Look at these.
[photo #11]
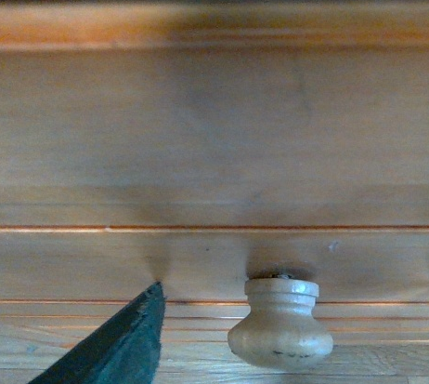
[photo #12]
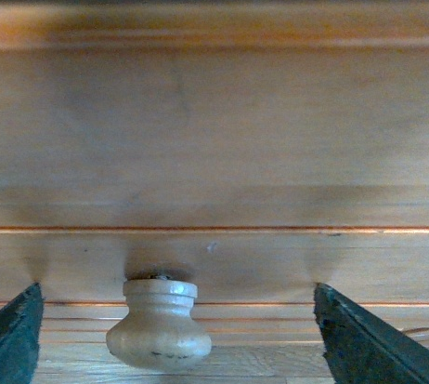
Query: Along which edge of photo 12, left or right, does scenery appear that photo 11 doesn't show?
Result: right
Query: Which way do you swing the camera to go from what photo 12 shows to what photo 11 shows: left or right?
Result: left
